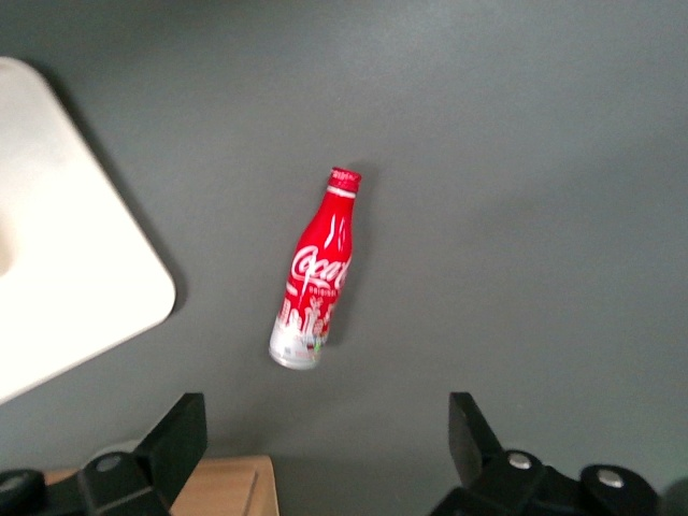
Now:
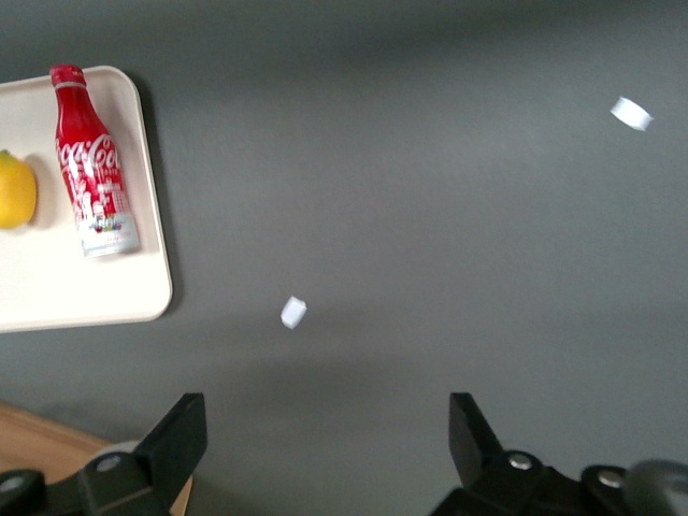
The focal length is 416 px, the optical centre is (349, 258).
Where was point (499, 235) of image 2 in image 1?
[485, 92]
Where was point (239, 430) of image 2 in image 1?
[300, 393]
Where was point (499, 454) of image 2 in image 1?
on the gripper
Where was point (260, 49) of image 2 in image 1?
out of view
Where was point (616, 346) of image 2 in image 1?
[631, 159]
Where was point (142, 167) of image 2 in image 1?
[84, 164]
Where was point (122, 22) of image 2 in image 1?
out of view
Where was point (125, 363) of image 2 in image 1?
[156, 378]
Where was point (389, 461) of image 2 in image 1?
[457, 359]
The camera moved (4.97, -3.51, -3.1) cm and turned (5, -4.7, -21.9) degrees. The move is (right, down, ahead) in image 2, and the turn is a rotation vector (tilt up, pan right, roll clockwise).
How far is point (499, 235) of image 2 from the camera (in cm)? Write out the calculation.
Match in image 1: (485, 92)
Lens distortion: small
With the camera's turn undone = (485, 92) rotated by (-5, 4.7, 21.9) degrees = (566, 196)
Disparity in x = 566 - 499 = 67 px
Pixels from centre = 566 - 349 = 217 px
Depth = (focal length * move right - pixels from centre * move ahead) / disparity = (416 * 4.97 - 217 * (-3.1)) / 67 = (2067.52 - (-672.7)) / 67 = 2740.22 / 67 = 40.9 cm
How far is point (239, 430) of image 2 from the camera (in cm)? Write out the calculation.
Match in image 1: (300, 393)
Lens distortion: small
With the camera's turn undone = (300, 393) rotated by (-5, 4.7, 21.9) degrees = (278, 409)
Disparity in x = 278 - 239 = 39 px
Pixels from centre = 278 - 349 = -71 px
Depth = (focal length * move right - pixels from centre * move ahead) / disparity = (416 * 4.97 - (-71) * (-3.1)) / 39 = (2067.52 - 220.1) / 39 = 1847.42 / 39 = 47.4 cm
